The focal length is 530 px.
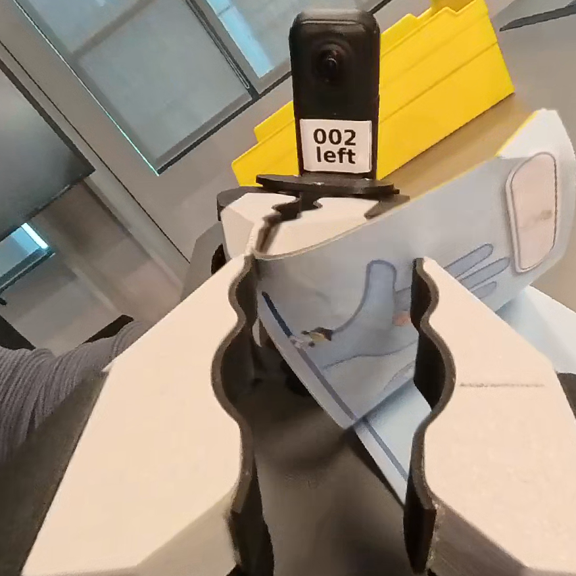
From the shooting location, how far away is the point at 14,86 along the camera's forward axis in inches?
60.43

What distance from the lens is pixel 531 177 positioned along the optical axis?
0.14 m

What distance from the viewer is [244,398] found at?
0.35 metres

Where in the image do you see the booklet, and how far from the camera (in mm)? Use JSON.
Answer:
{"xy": [477, 239], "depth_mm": 150}

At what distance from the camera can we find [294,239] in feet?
0.57

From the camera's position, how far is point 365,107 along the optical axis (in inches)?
11.01

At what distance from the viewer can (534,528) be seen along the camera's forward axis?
6.4 centimetres

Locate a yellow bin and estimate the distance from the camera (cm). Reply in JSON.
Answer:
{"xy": [442, 68], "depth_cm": 49.2}
